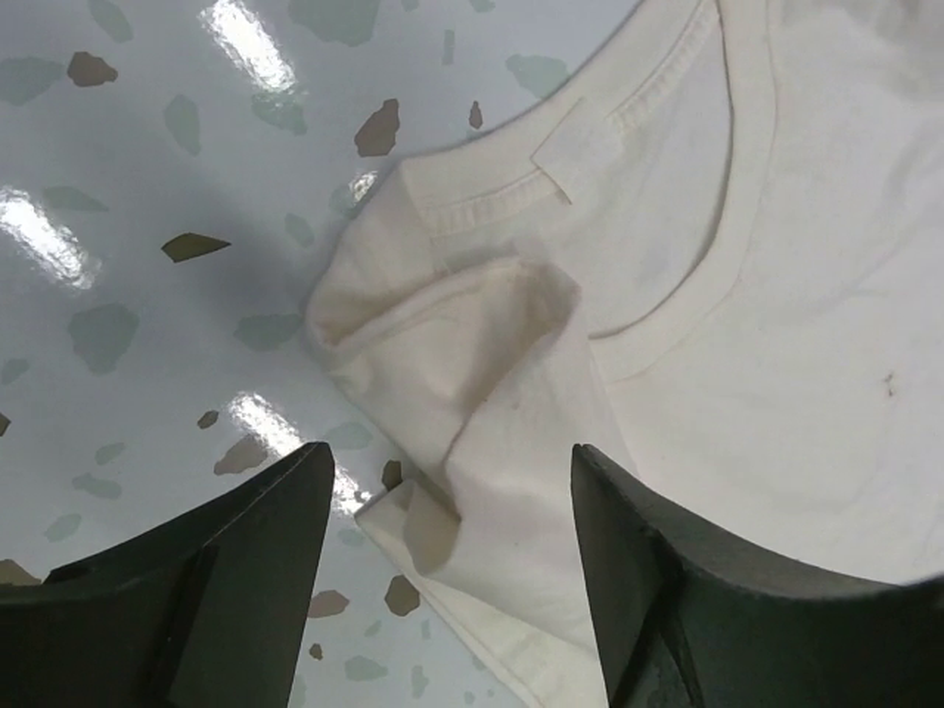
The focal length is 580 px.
As seen in the frame, on which horizontal side of the sewn-in white label at 584,143 are the fingertips? Answer: left
gripper moves left: farther from the cream t-shirt at 676,272? Answer yes or no. Answer: yes
To drag the cream t-shirt at 676,272 across to the sewn-in white label at 584,143, does it go up or down in the image? Answer: up
